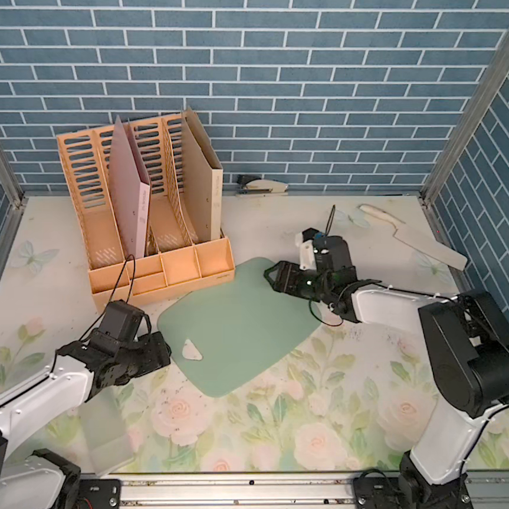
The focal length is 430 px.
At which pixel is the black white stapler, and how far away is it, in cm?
(268, 187), 124.8 cm
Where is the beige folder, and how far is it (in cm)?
(203, 197), 94.6 cm
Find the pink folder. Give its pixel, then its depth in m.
(128, 177), 0.893 m
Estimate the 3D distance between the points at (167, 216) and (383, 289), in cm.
64.8
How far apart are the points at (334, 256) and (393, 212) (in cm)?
53.0
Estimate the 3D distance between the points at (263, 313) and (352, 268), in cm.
26.0
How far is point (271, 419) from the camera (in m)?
0.85
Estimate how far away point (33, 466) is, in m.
0.61
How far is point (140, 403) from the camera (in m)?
0.86
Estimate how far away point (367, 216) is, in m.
1.19
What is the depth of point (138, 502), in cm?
76.4
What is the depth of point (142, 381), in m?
0.90
